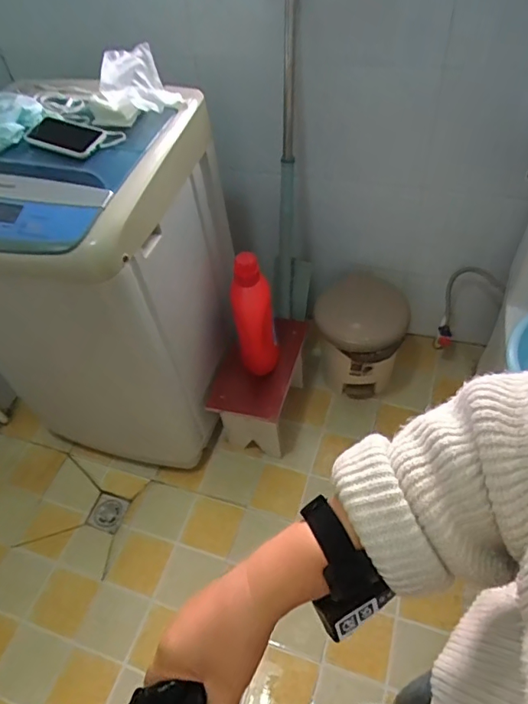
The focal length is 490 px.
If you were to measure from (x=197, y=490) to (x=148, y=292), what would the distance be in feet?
2.468

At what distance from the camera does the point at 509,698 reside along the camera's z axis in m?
0.313

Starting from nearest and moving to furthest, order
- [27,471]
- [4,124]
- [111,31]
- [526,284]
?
[4,124] < [526,284] < [111,31] < [27,471]

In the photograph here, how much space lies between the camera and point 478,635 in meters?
0.398

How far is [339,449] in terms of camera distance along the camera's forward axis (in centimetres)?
161.5

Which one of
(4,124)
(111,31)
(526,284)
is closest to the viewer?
(4,124)

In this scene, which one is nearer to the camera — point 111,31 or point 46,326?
point 46,326

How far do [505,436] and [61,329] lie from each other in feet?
2.940

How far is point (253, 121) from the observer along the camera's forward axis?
1334 mm

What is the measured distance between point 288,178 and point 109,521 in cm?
114.5

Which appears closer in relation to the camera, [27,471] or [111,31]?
[111,31]

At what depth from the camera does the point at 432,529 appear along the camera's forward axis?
33.2 centimetres

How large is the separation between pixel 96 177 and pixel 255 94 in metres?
0.555

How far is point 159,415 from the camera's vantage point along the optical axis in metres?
1.354

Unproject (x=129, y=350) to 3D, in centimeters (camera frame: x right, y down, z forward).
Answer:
(-28.9, -0.2, 106.6)

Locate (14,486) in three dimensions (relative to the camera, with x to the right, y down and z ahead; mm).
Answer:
(-816, 439, 1616)

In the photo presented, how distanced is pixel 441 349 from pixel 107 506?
1.211 metres

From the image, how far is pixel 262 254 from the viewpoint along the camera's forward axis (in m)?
1.706

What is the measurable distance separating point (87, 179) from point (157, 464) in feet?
3.069

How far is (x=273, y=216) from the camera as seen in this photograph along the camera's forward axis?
60.55 inches

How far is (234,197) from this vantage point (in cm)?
159.1

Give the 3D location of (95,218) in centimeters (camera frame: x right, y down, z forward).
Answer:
(-30.5, -24.1, 89.5)

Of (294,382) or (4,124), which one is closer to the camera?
(4,124)
